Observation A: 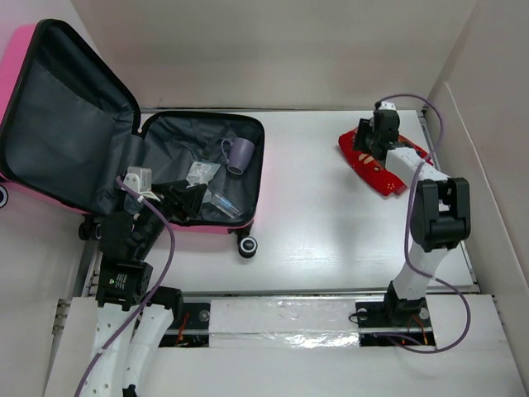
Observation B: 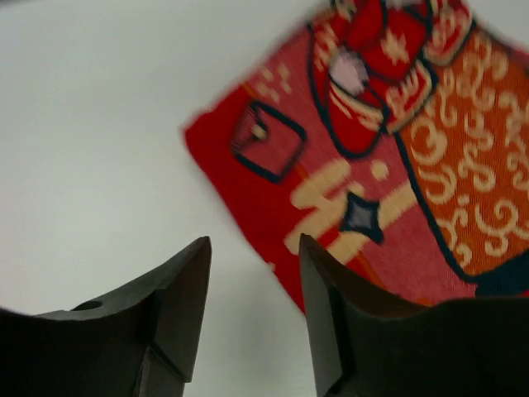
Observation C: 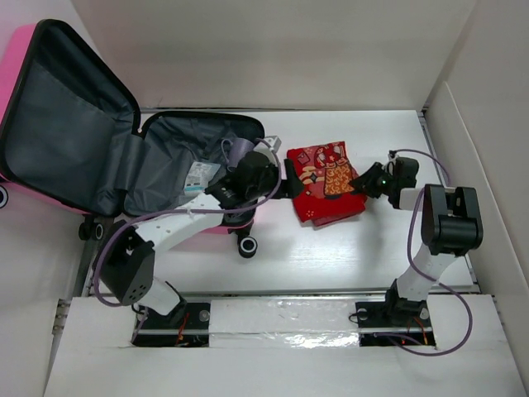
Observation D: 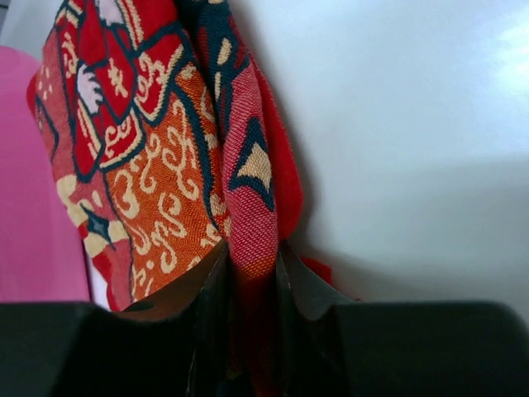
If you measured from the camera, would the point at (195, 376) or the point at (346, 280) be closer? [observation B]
the point at (346, 280)

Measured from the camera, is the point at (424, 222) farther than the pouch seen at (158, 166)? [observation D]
no

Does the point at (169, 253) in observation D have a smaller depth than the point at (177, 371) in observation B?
no

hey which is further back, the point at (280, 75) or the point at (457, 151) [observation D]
the point at (280, 75)

